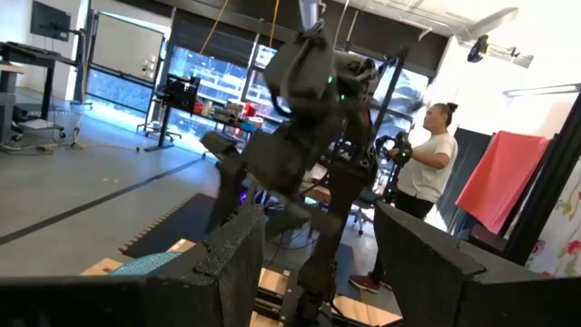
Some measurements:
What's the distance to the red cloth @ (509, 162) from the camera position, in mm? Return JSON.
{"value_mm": 3240}
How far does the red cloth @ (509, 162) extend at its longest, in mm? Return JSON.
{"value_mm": 1044}
